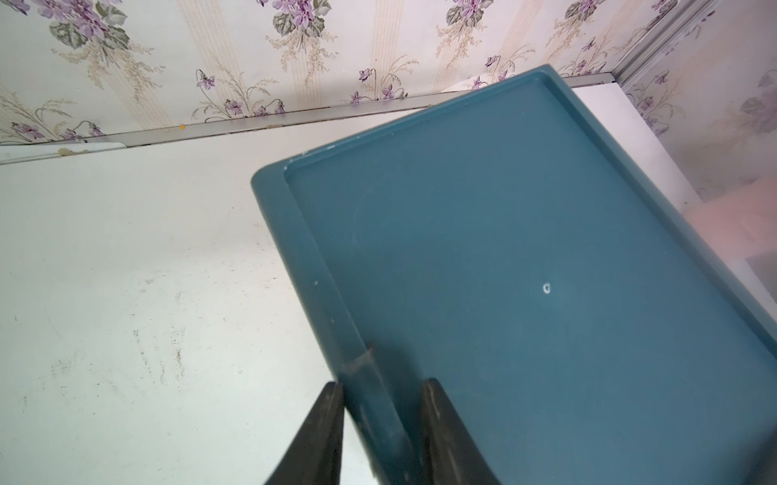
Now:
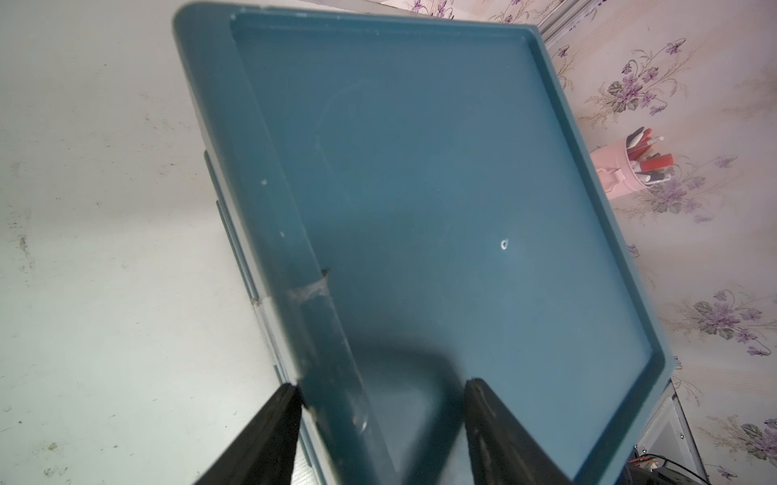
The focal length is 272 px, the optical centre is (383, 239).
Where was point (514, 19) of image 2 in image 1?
[588, 62]
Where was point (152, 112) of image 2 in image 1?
[262, 237]
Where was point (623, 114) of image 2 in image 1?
[772, 133]
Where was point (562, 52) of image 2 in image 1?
[661, 79]
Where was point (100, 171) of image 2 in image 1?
[227, 291]
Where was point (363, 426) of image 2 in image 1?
moved
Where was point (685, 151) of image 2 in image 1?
out of view
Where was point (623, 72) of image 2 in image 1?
[761, 85]
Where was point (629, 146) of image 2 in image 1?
out of view
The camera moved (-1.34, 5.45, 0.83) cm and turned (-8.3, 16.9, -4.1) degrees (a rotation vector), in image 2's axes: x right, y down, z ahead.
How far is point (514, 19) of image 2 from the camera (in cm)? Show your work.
Match in image 1: (588, 62)
Lens distortion: small, but non-square pixels can throw off triangulation
Depth ≈ 58.7 cm
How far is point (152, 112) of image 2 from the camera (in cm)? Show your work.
Match in image 1: (262, 237)
Lens distortion: small, but non-square pixels can throw off triangulation
Depth ≈ 26.0 cm
